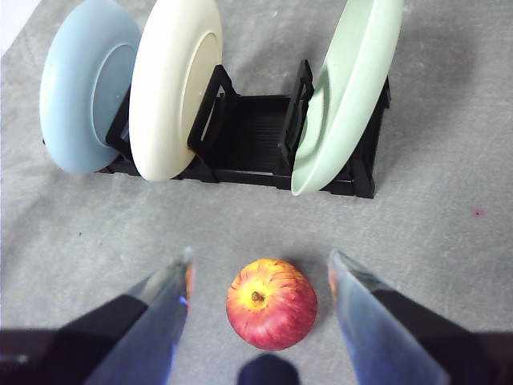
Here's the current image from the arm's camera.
Prompt: What left/right and up/down correction puts the apple dead ahead of the jaws? Report lengths in mm.
Response: Approximately 7 mm to the right and 107 mm down.

Prompt: How far is the apple in front of your fingers, counting only the gripper's forward direction? Report lengths in mm.
Response: 109 mm ahead.

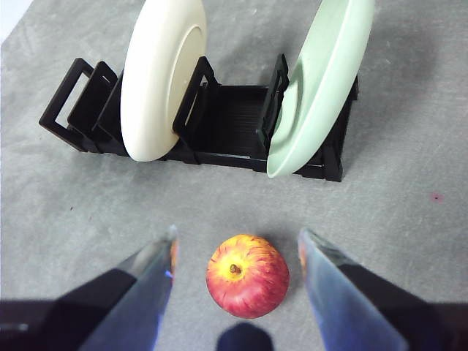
Prompt: What left/right and up/down correction puts the apple dead ahead of the jaws? Report lengths in mm.
Response: Approximately 7 mm to the right and 105 mm down.

Prompt: How far is the apple in front of your fingers, counting only the gripper's forward direction? Report lengths in mm.
Response: 110 mm ahead.

